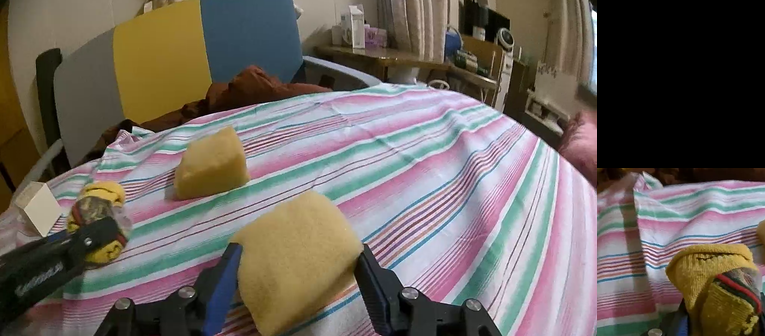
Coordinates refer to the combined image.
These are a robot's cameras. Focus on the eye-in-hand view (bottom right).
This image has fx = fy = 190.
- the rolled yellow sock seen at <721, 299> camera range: 8.7 cm.
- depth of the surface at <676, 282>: 11.4 cm.
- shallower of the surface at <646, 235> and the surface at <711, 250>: The surface at <711, 250>.
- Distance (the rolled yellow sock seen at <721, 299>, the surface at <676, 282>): 3.5 cm.
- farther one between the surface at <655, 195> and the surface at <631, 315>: The surface at <655, 195>.
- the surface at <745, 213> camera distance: 24.7 cm.
